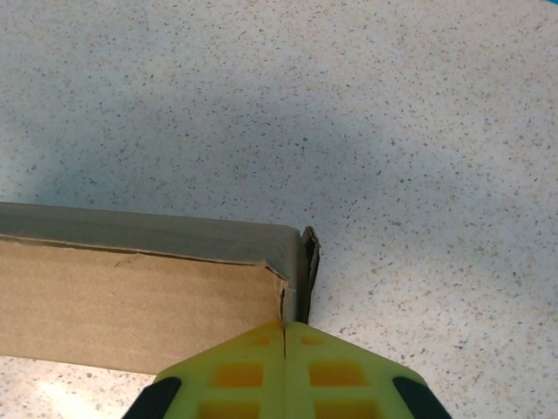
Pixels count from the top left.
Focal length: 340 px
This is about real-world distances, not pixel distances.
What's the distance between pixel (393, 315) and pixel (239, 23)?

319 mm

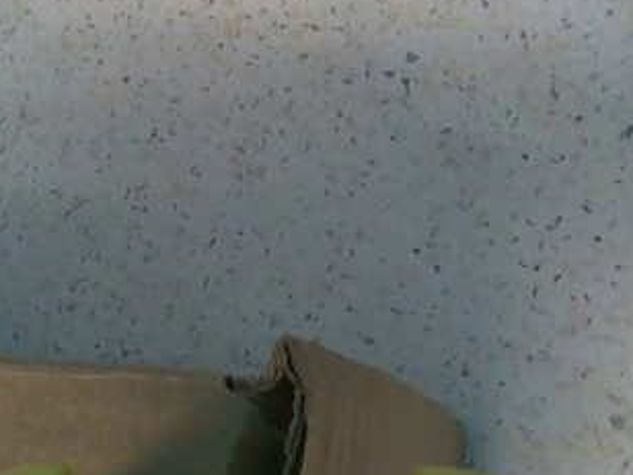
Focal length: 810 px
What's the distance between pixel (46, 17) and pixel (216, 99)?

92 mm

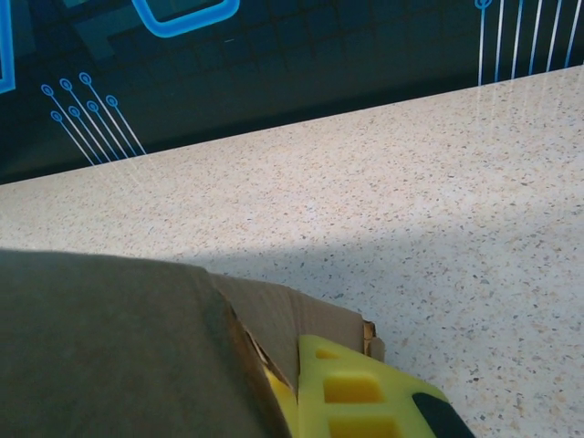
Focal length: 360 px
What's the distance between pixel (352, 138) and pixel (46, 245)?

406 mm

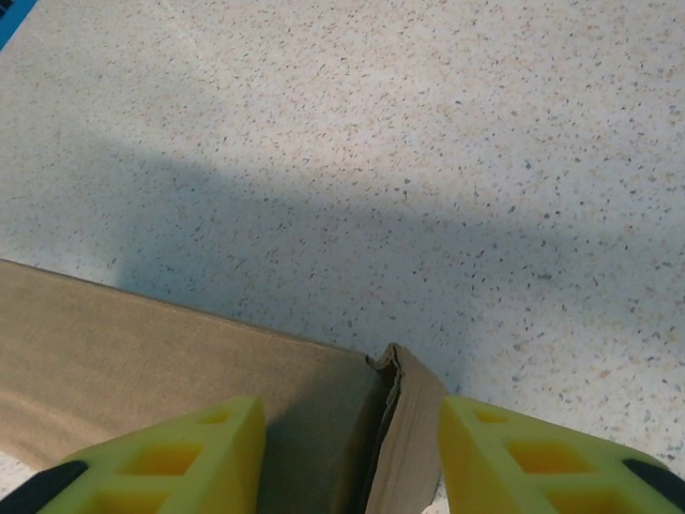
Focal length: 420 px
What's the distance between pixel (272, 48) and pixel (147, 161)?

154 mm

